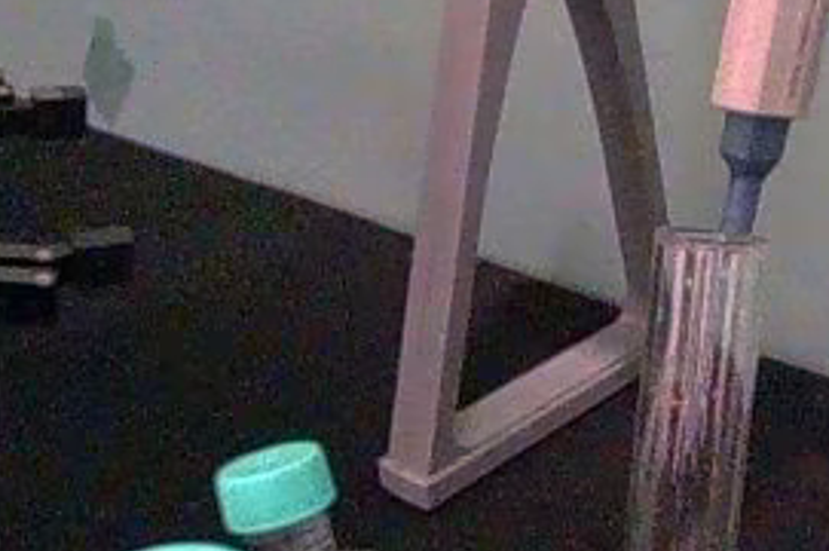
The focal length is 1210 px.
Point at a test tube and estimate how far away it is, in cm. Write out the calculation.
Location: (702, 359)
Edges: (627, 528), (736, 540)
Size in the image = sqrt((736 - 627)^2 + (540 - 528)^2) = 110 px
Physical size: about 1.7 cm
Distance = focal length * physical size / size in the image = 1210 * 1.7 / 110 = 18.7 cm
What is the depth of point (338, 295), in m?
0.589
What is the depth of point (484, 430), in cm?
45.0
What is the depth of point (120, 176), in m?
0.761
